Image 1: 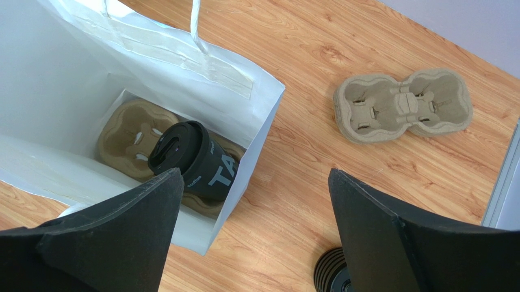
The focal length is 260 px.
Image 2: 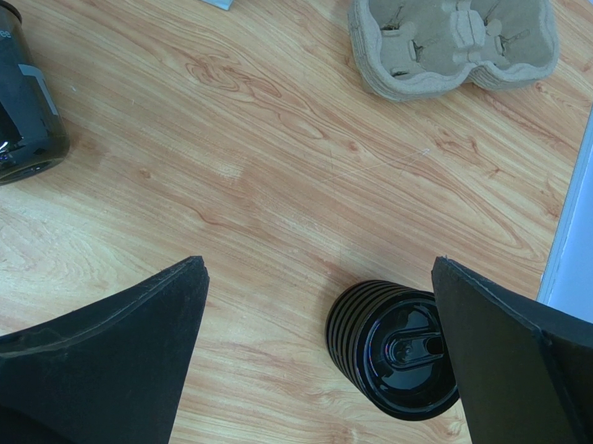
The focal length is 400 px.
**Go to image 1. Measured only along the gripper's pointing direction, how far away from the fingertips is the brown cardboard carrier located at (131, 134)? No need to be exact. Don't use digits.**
One hundred eighty-five millimetres

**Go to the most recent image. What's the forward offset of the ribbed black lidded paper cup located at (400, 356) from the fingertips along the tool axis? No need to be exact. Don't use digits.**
Twenty-seven millimetres

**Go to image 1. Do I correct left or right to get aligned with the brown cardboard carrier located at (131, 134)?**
Left

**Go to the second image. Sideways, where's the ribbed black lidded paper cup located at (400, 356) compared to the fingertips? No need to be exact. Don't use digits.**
Right by fifty-eight millimetres

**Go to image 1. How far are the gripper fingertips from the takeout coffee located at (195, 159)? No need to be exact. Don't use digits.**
One hundred sixty-three millimetres

